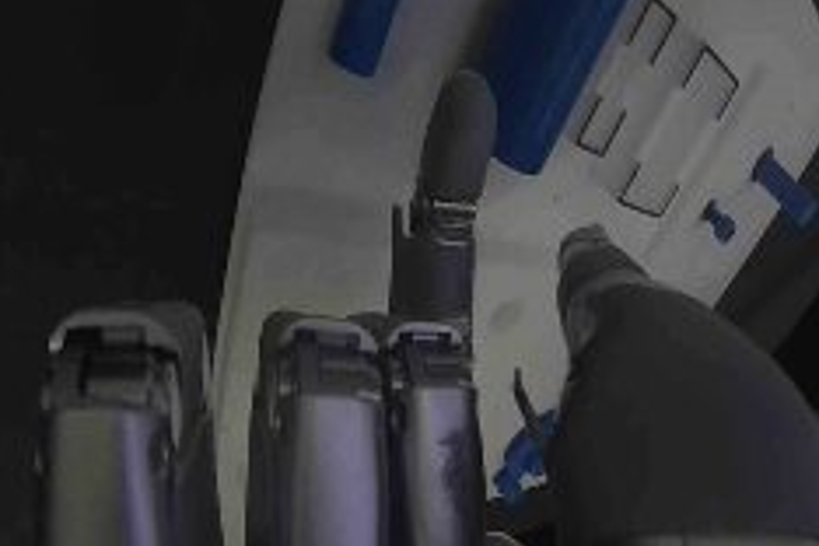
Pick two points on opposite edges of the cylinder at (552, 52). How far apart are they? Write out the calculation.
True size ≈ 3.3 cm
Edges: (491, 21), (591, 72)
Size in the image = √((591 − 491)² + (72 − 21)²) = 112 px
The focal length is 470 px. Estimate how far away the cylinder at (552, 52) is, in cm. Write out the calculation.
Depth = focal length × true size ÷ size in the image = 470 × 3.3 ÷ 112 = 13.8 cm
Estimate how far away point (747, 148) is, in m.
0.26
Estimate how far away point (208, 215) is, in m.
0.15
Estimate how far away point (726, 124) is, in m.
0.24
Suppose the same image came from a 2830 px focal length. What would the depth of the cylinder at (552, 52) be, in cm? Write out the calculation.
Depth = focal length × true size ÷ size in the image = 2830 × 3.3 ÷ 112 = 83.4 cm
